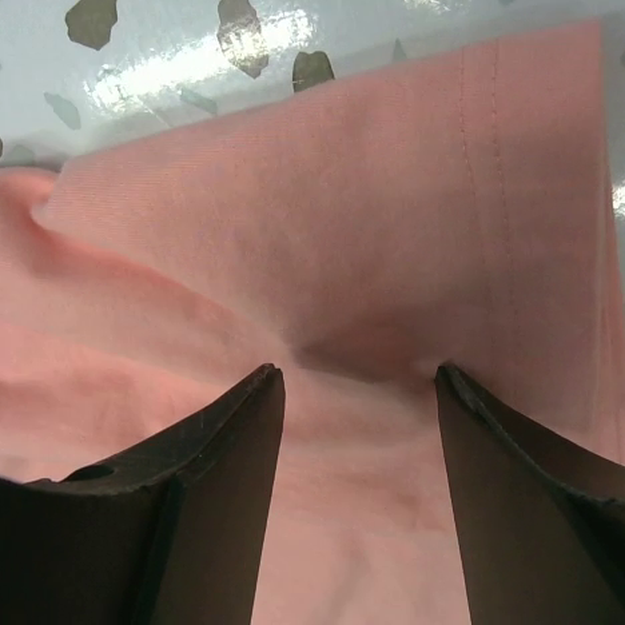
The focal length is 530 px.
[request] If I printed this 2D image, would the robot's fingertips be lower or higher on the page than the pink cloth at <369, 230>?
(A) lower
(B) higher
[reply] (A)
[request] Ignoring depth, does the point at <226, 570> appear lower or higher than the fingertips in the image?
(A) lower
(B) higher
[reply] (A)
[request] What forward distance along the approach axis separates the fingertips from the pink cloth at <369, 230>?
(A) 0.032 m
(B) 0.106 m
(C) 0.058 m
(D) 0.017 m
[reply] (D)
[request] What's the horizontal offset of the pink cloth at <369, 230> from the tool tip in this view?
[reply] Right 0.003 m.
